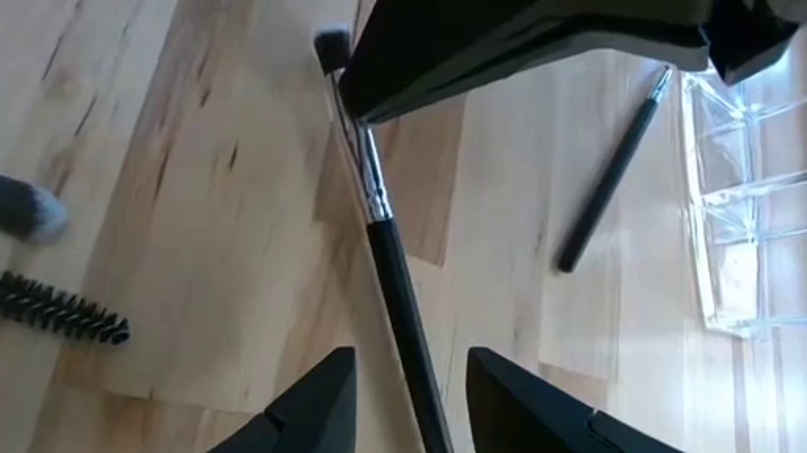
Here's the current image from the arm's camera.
Input: State the lateral offset of the fluffy-tipped brush located at column 8, row 200 with respect to the gripper tips. Give it in inches. Tell me briefly.
Output: From here, 3.0 inches to the left.
Input: Using the camera on my hand, how far up or down is the fluffy-tipped brush located at column 8, row 200 from where I point? Give it in inches. Answer in a sentence.
Output: The fluffy-tipped brush located at column 8, row 200 is 1.4 inches up.
Input: Where's the spoolie located at column 57, row 310 relative to you, gripper frame, all three ways? Give it in inches. Reply in plain English.
Output: Approximately 2.7 inches to the left, 0.7 inches up and 0.4 inches back.
Input: Is the separation between the slim black brush located at column 395, row 316 and the tool tip below 0.4 inches? (Y/N)
Output: N
